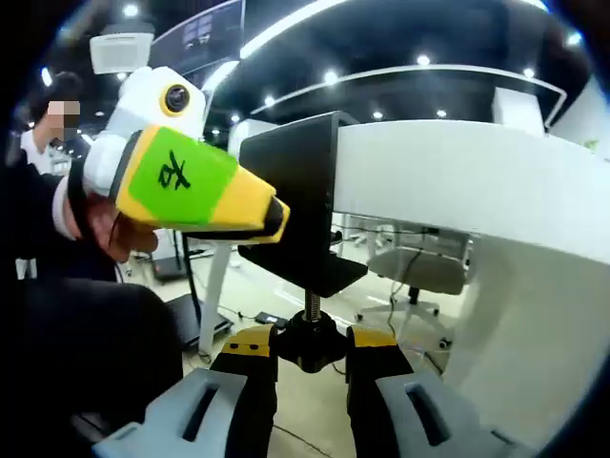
By my estimate, the tabletop at [457, 172] is 33 mm from the camera.
Of point [157, 137] and point [183, 270], the one in front from the camera's view is point [157, 137].
The camera sees point [439, 175] at a depth of 36 mm.
Looking through the camera, point [416, 334] is about 930 mm away.
The distance from the camera to point [378, 213] is 46 mm.
